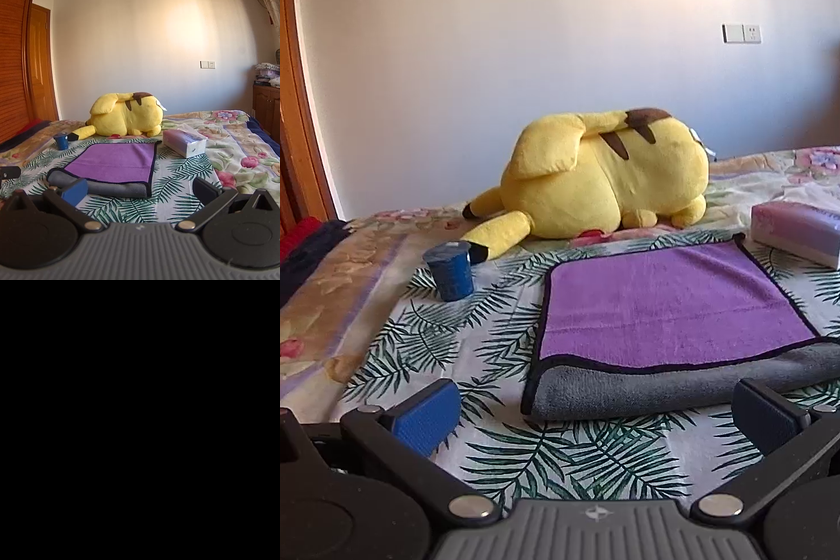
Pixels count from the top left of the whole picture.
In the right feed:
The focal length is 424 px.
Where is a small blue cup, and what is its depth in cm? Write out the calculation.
Position in the image: (450, 268)
Endpoints: (446, 243), (452, 302)
Size in pixels = √((452 − 446)² + (302 − 243)²) = 59 px
Physical size ≈ 8.0 cm
Distance from the camera = focal length × physical size ÷ size in pixels = 424 × 8.0 ÷ 59 = 57.5 cm
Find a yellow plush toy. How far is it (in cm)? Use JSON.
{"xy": [607, 181], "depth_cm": 72.1}
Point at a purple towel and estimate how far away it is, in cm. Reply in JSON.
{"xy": [667, 303], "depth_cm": 47.2}
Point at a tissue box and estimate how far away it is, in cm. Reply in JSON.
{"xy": [804, 231], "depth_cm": 52.1}
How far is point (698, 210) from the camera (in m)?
0.762
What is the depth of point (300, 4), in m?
1.222
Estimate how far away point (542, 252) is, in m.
0.692
